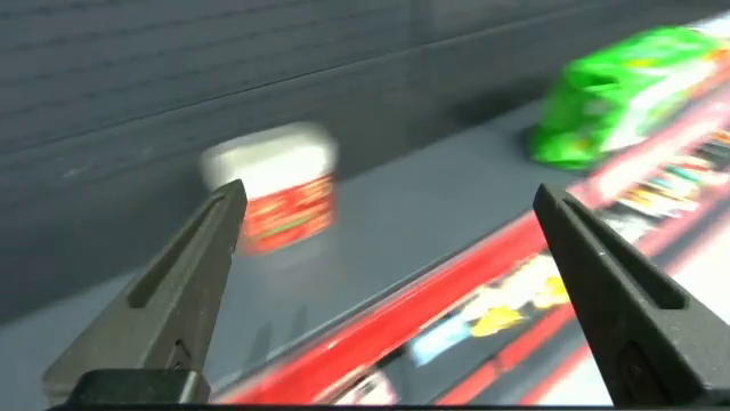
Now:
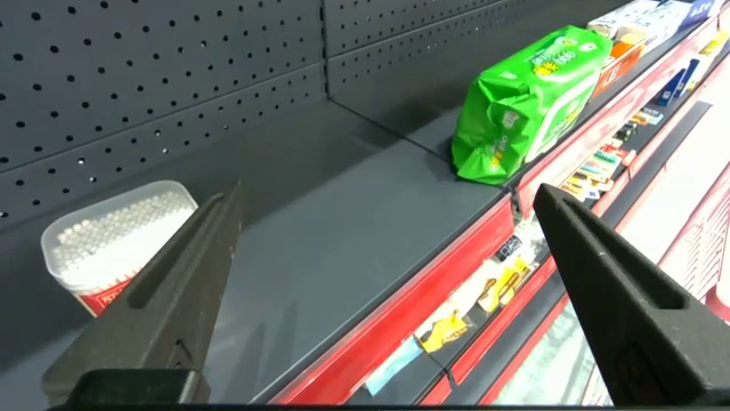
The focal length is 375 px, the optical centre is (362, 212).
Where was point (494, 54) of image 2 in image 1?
[581, 54]
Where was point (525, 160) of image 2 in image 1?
[607, 149]
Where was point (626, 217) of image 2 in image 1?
[704, 243]
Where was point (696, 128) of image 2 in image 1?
out of view
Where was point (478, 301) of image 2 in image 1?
[532, 297]
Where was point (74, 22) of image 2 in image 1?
out of view
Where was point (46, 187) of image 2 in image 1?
[182, 131]
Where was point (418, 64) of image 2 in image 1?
[503, 58]
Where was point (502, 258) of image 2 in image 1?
hidden
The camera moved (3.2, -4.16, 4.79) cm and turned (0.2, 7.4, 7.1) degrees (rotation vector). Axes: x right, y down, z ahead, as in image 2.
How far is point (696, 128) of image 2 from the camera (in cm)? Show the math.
Match in image 1: out of view, so can't triangulate
Estimated depth ≈ 200.4 cm
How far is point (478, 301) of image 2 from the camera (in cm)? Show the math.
Match in image 1: (532, 297)
Lens distortion: small
Without the rotation = (532, 297) rotated by (-0.2, -7.4, -7.1) degrees = (485, 276)
Shift in y = 276 - 301 = -25 px
Pixels from centre = 276 - 212 = 64 px
Depth = (focal length * move down - pixels from centre * move ahead) / shift = (375 * (-4.16) - 64 * 4.79) / (-25) = (-1560 - 306.56) / (-25) = -1866.56 / (-25) = 74.7 cm
